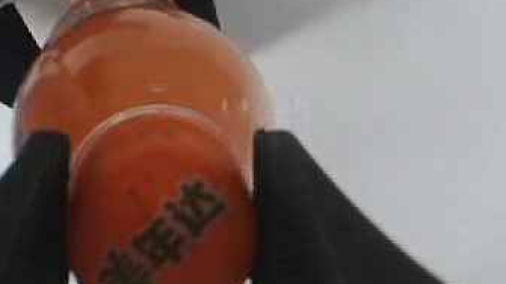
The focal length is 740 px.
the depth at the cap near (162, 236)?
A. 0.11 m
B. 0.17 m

A.

